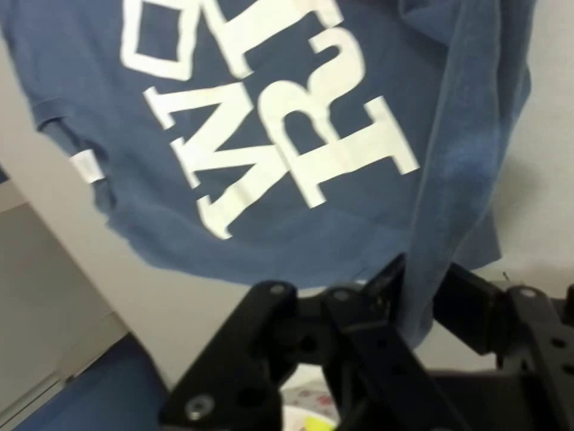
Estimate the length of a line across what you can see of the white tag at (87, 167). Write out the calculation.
Real size ≈ 3.3 cm
Edges: (79, 152), (94, 181)
Size in pixels = sqrt((94 - 79)^2 + (181 - 152)^2) = 33 px
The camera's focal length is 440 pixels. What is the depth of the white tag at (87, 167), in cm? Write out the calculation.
Depth = focal length * real size / size in pixels = 440 * 3.3 / 33 = 44.0 cm
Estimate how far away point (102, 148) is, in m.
0.466
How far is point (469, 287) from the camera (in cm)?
13.1
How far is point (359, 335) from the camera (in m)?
0.104
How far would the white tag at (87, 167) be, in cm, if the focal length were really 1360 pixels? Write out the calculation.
Depth = focal length * real size / size in pixels = 1360 * 3.3 / 33 = 136.0 cm
